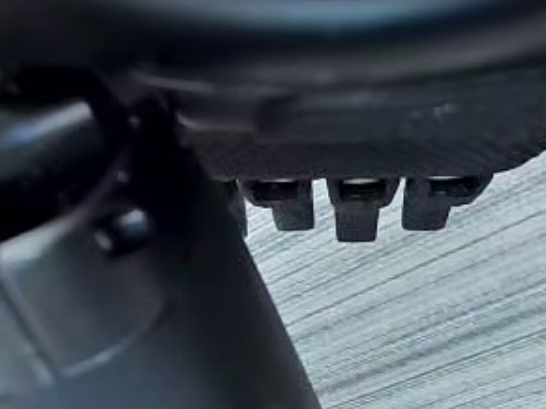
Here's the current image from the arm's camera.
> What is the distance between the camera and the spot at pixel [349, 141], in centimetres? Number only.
6.7
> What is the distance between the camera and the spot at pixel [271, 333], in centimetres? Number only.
6.6
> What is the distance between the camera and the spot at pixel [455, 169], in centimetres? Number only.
7.7
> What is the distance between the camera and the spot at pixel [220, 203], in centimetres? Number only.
6.4
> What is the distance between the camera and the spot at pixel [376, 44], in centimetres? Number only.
5.1
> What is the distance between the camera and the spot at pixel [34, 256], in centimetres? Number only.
4.9
